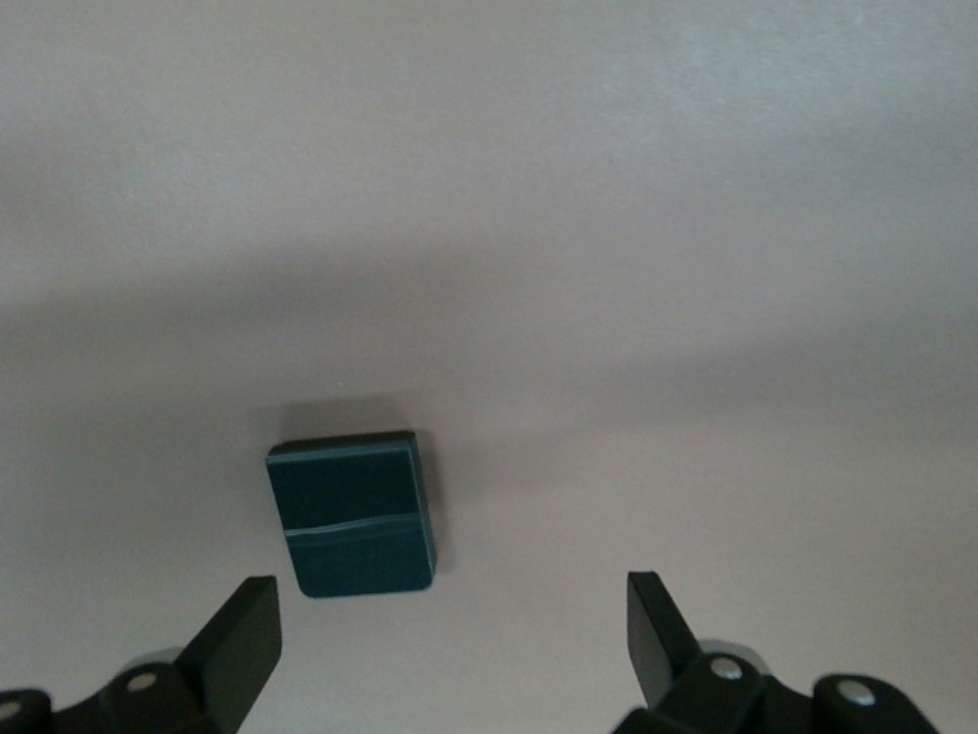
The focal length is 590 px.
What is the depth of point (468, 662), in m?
0.33
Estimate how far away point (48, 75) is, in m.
0.24
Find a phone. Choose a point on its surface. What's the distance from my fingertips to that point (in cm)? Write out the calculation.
Where the fingertips would meet: at (453, 584), depth ≈ 16.4 cm
Phone: at (353, 513), depth ≈ 28.1 cm
Forward = object depth - fingertip depth = 28.1 - 16.4 = 11.7 cm
Right of the fingertips ≈ -5.5 cm
Down from the fingertips ≈ 0.8 cm
Straight-line distance = √(forward² + right² + down²) = √(11.7² + (-5.5)² + 0.8²) = 13.0 cm
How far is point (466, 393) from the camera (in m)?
0.28
